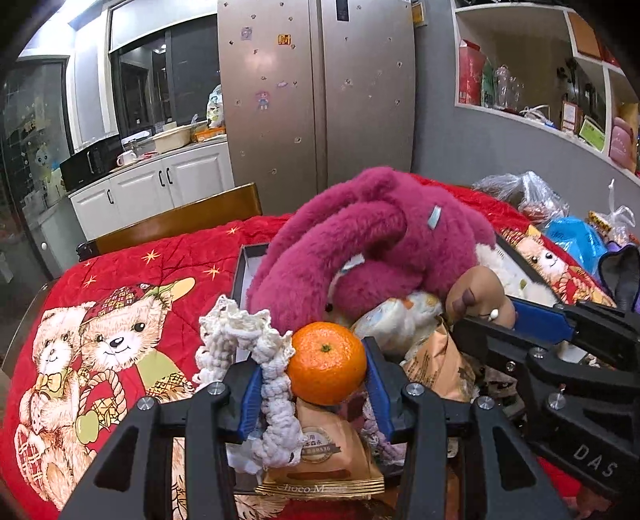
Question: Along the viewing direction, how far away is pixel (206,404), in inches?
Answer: 2.6 in

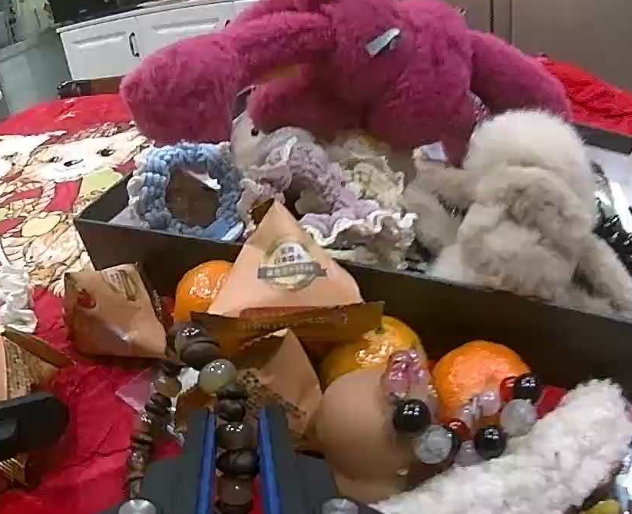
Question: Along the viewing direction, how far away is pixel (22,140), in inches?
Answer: 17.8 in

